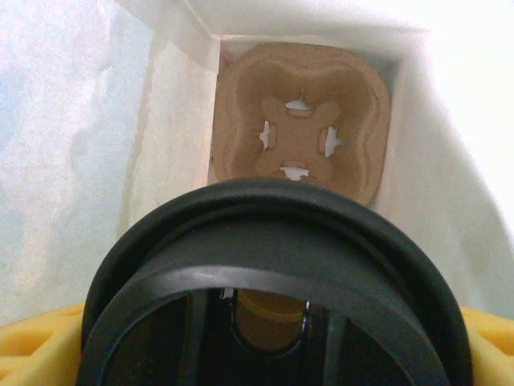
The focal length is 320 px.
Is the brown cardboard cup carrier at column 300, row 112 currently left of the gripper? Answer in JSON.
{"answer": false}
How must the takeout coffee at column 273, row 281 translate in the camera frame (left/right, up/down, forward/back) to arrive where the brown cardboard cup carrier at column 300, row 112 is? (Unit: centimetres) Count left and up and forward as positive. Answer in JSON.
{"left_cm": -2.7, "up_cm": 7.1, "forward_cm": 16.9}
